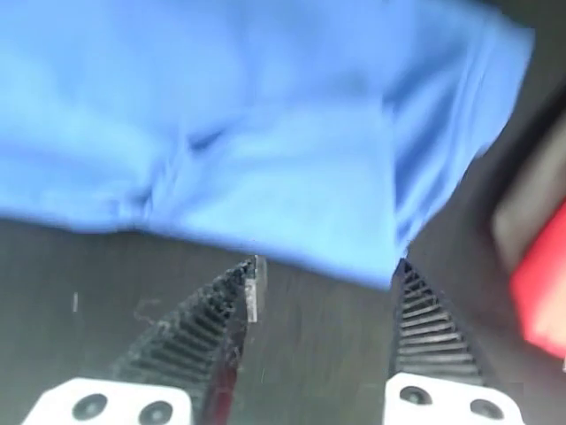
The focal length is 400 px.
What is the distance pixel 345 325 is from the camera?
246 millimetres

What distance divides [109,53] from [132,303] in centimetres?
14.3

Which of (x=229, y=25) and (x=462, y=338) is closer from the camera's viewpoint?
(x=462, y=338)

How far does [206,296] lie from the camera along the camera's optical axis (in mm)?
106

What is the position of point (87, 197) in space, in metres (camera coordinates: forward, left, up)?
(0.229, 0.108, 0.005)

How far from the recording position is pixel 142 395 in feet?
0.24

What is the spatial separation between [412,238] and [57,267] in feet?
0.69

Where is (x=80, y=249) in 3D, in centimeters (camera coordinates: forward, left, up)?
(23.7, 11.7, -2.5)

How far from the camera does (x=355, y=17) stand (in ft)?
0.67

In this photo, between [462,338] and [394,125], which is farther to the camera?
[394,125]

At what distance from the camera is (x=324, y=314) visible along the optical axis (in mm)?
245

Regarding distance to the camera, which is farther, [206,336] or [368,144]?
[368,144]

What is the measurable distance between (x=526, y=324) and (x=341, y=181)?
123 millimetres

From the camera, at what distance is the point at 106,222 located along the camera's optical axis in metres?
0.23

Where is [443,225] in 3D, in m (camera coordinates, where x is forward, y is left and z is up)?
(0.229, -0.094, -0.011)

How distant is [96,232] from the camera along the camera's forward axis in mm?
234

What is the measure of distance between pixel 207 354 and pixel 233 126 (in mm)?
151

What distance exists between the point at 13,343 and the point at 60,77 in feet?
0.55

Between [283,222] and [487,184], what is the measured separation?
0.12 meters

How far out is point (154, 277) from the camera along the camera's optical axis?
24.0 cm

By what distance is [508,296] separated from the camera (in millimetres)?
242
